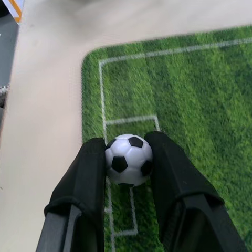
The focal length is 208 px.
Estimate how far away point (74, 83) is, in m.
0.138
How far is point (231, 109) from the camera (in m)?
0.119
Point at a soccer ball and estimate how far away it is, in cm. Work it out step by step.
Pixel: (129, 159)
Edges: (128, 134), (128, 183)
Size in pixels = 183 - 134 = 49 px
Physical size ≈ 2.0 cm
Depth = focal length · physical size / size in pixels = 208 · 2.0 / 49 = 8.5 cm
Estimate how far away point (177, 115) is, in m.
0.121
